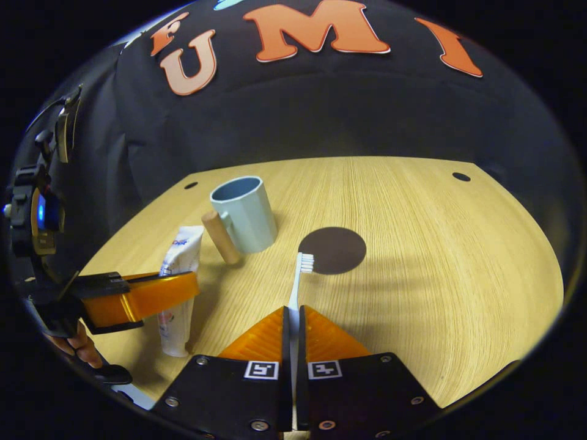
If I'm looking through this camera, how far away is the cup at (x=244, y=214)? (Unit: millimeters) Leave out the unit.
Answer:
244
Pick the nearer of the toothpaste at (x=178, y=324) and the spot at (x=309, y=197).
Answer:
toothpaste at (x=178, y=324)
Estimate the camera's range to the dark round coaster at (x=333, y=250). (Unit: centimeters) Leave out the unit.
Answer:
26.5
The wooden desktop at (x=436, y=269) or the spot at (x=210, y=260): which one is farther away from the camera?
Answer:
spot at (x=210, y=260)
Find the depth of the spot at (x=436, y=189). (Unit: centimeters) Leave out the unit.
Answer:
33.6
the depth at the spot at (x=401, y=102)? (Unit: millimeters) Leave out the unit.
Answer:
390
